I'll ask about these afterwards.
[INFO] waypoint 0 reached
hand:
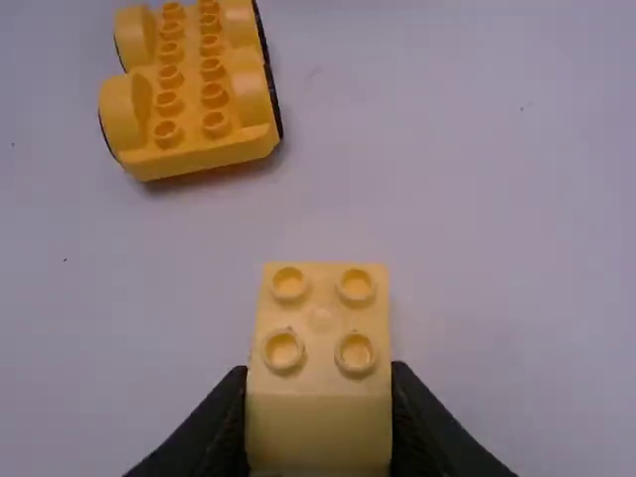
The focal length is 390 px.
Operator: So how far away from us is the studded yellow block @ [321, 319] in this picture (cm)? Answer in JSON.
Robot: {"answer_cm": 9.4}
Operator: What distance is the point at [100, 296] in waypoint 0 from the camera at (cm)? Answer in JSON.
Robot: {"answer_cm": 12.5}
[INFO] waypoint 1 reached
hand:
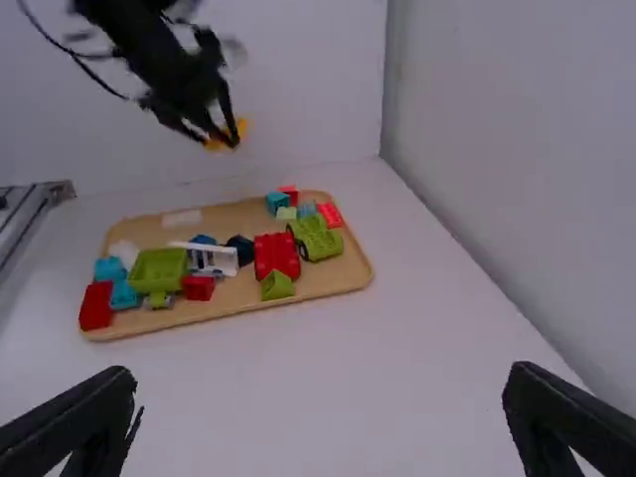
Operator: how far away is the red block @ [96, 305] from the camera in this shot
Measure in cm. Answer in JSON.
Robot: {"answer_cm": 47.9}
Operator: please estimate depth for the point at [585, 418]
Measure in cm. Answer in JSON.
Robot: {"answer_cm": 6.7}
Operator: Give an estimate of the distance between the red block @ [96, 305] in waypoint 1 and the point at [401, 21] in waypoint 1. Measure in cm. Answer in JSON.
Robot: {"answer_cm": 68.5}
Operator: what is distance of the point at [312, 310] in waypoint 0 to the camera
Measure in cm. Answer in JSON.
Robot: {"answer_cm": 9.5}
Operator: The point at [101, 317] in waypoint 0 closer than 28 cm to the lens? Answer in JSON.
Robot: {"answer": true}
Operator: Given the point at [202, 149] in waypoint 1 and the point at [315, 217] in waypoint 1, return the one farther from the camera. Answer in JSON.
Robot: {"answer": "point at [202, 149] in waypoint 1"}
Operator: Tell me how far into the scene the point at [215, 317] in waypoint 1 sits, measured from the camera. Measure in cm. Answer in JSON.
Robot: {"answer_cm": 48.5}
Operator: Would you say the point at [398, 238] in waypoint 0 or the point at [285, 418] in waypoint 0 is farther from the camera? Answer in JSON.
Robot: {"answer": "point at [398, 238] in waypoint 0"}
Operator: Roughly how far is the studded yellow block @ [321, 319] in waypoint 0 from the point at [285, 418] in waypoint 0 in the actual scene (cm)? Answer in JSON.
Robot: {"answer_cm": 2.3}
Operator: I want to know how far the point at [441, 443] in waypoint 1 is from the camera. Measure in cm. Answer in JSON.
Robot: {"answer_cm": 35.5}
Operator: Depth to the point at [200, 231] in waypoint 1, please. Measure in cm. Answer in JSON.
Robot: {"answer_cm": 63.1}
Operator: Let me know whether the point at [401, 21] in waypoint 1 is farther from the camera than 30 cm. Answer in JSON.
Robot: {"answer": true}
